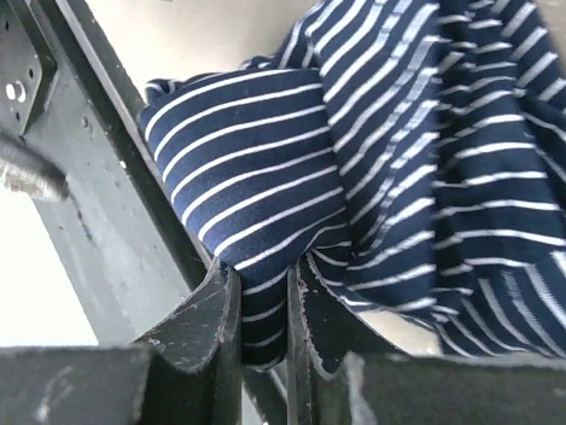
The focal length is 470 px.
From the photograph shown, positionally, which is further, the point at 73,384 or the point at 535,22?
the point at 535,22

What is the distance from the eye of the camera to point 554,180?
113 millimetres

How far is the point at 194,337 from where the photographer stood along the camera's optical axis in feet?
0.26

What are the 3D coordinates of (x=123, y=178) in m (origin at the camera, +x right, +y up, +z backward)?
(-0.086, 0.019, -0.256)

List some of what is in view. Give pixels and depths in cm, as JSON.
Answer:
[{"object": "underwear", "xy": [429, 126], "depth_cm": 10.7}]

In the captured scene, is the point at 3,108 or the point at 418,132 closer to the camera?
the point at 418,132

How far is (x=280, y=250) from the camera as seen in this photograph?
117 millimetres

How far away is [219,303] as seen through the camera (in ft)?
0.32

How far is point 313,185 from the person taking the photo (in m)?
0.12

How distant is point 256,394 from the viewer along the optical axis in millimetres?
68

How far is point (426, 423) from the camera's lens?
0.104 feet

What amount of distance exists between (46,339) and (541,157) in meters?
0.39

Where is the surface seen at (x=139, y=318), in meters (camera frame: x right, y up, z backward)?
(-0.081, -0.059, -0.270)

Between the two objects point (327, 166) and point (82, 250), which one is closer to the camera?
point (327, 166)

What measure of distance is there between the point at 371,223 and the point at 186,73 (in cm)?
12.4

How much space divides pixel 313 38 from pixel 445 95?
0.04 m

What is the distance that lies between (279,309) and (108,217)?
20.5 cm

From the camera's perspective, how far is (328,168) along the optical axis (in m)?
0.13
